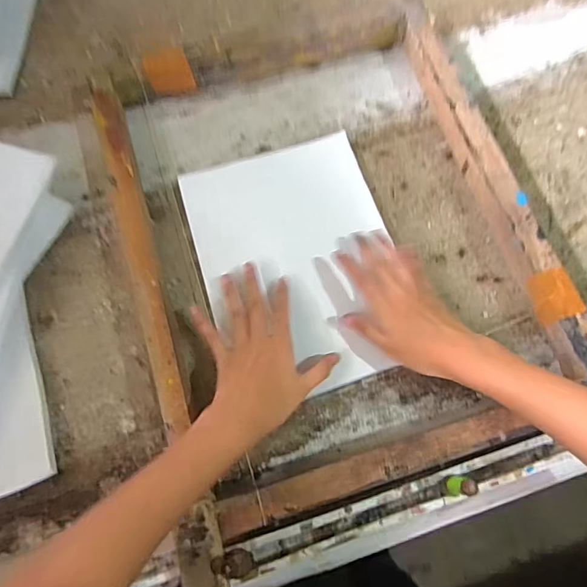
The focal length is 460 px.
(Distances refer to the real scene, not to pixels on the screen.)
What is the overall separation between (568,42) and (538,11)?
0.200ft

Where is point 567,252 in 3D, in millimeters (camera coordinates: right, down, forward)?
(298, -45, 497)

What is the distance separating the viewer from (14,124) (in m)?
0.56

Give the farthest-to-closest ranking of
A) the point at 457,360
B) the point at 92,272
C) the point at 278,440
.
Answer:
the point at 92,272, the point at 278,440, the point at 457,360

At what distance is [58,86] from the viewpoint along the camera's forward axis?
0.58 metres

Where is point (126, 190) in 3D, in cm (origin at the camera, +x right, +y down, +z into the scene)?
(-16.9, -10.4, 47.2)

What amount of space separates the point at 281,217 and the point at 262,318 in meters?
0.13

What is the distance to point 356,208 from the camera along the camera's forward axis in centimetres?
50.1

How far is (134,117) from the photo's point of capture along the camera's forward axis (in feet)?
1.81

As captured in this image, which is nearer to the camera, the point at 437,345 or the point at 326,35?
the point at 437,345

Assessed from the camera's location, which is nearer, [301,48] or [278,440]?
[278,440]

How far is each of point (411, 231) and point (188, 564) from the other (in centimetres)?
37.9

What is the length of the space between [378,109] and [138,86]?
0.28m

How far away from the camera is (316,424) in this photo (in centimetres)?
44.4

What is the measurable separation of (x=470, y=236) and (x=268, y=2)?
1.352ft

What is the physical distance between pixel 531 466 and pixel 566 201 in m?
0.30

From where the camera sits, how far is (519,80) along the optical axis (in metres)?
0.58

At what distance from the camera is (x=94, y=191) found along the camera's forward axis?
20.76 inches

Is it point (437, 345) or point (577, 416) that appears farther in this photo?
point (437, 345)

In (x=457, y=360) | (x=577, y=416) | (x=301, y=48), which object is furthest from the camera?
(x=301, y=48)

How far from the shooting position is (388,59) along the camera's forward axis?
58.1cm

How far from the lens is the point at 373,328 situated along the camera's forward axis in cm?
42.2

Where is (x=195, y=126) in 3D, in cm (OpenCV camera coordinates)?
(-11.7, -19.9, 55.6)
